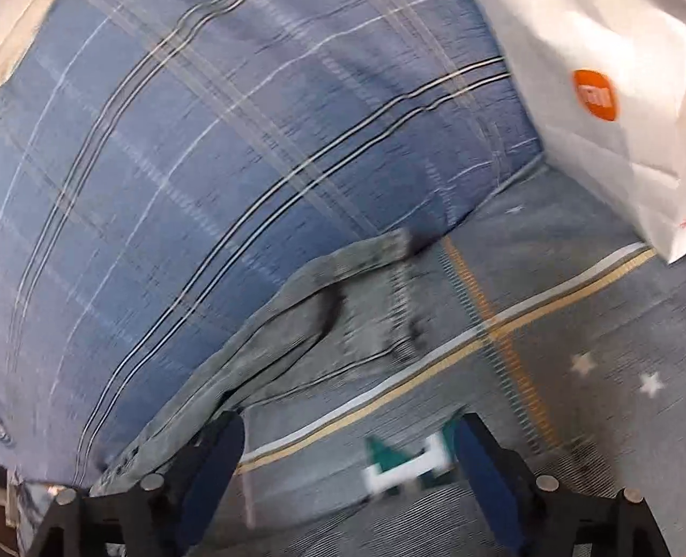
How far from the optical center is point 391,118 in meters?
0.22

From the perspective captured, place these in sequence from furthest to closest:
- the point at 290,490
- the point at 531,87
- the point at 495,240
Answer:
the point at 495,240 → the point at 290,490 → the point at 531,87

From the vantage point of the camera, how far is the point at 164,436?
348 mm

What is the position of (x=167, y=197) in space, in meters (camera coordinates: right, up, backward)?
(-0.135, 0.067, -0.226)

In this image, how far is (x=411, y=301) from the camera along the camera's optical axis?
283 mm

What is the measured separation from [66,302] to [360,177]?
0.31m

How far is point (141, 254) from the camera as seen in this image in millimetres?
243

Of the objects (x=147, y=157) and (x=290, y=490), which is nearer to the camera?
(x=147, y=157)

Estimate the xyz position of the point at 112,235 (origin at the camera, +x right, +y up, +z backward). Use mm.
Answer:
(-195, 44, -231)

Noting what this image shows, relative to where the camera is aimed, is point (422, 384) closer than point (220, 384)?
Yes

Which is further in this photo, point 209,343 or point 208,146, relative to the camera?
point 209,343

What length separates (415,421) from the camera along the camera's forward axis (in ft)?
0.70

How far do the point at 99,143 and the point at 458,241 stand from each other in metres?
0.32

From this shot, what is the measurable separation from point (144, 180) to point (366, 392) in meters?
0.24

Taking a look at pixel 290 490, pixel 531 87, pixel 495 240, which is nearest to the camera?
pixel 531 87

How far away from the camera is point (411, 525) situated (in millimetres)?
171

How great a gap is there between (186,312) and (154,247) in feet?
0.23

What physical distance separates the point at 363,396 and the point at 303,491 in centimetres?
9.6

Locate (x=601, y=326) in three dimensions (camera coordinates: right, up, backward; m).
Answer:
(0.175, -0.025, -0.172)

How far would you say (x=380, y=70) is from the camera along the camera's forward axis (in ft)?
0.67

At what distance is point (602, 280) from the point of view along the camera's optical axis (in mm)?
187

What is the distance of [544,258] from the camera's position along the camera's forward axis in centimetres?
23.0

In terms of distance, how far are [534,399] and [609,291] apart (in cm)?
9.8
